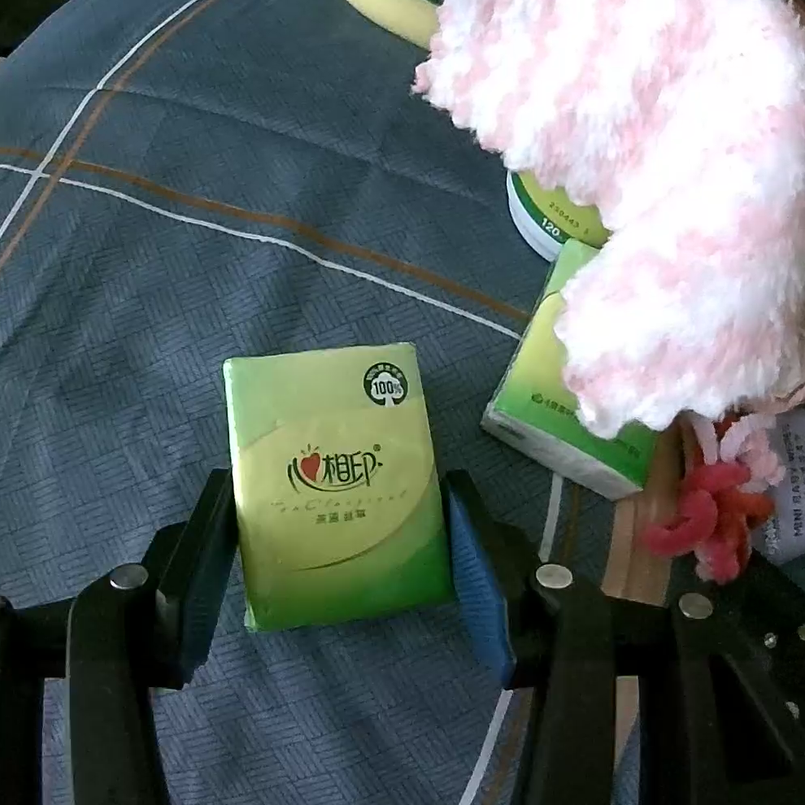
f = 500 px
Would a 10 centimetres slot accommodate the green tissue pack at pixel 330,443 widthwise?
yes
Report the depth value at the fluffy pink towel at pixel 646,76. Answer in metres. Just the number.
0.080
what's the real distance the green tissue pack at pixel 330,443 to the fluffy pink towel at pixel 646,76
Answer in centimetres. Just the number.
10.8
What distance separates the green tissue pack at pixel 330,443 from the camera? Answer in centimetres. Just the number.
10.8
